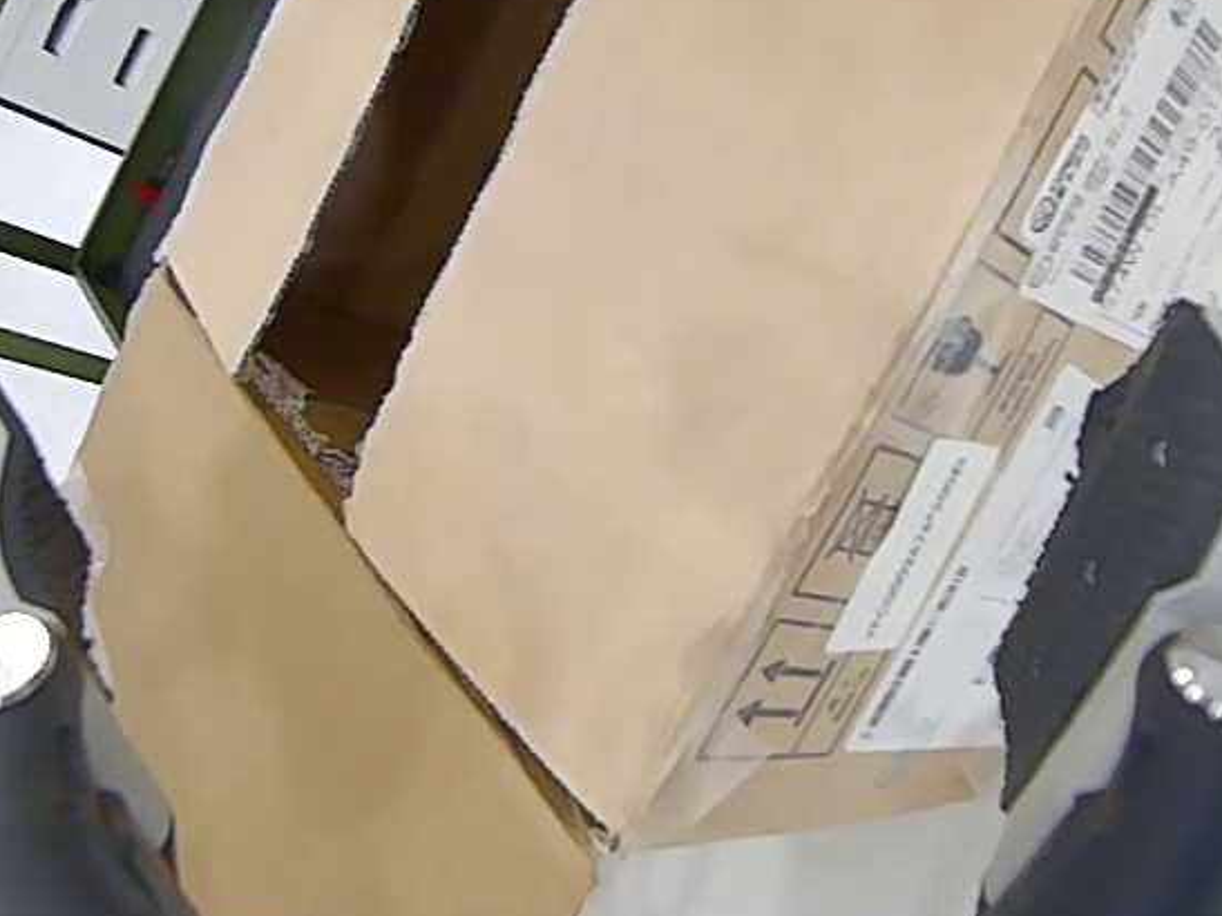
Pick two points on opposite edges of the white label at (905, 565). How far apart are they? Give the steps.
True span ≈ 5.0 cm
Edge pixels: (860, 652), (971, 442)
Span in the image = sqrt((971 - 860)^2 + (652 - 442)^2) = 238 px
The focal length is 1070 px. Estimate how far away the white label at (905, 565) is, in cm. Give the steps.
Depth = focal length * true span / span in the image = 1070 * 5.0 / 238 = 22.5 cm
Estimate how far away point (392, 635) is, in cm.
25.3
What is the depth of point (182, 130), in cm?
123.7
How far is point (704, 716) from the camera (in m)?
0.195
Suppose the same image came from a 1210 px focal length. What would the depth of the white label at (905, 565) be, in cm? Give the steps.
Depth = focal length * true span / span in the image = 1210 * 5.0 / 238 = 25.4 cm
